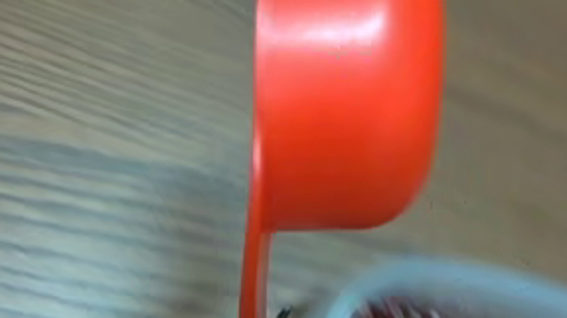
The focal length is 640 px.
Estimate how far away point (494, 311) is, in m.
0.237
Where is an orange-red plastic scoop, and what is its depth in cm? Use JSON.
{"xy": [348, 30], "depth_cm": 9.3}
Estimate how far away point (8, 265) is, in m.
0.258
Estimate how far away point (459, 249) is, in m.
0.303
